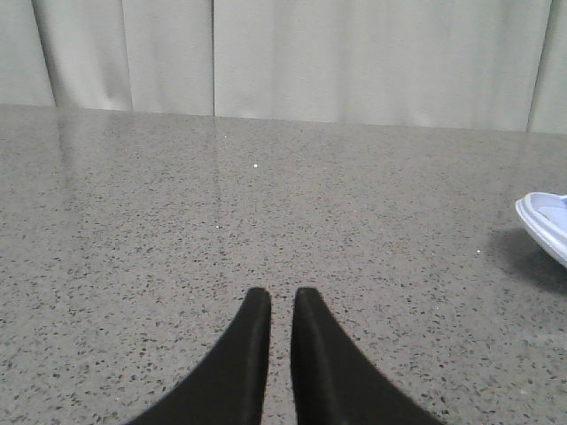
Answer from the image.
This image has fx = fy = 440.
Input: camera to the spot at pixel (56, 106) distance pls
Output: Maybe 65 cm.
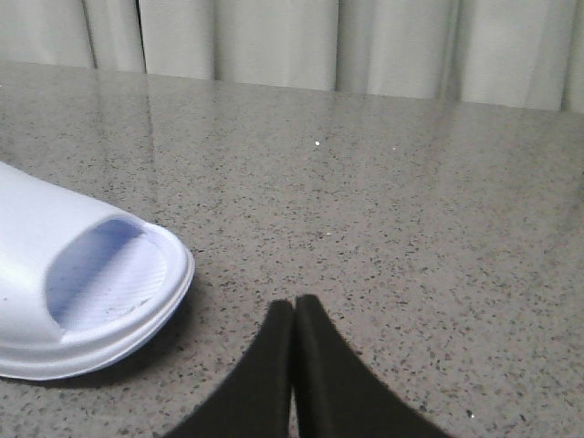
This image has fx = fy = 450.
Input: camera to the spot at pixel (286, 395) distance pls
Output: Maybe 7 cm.
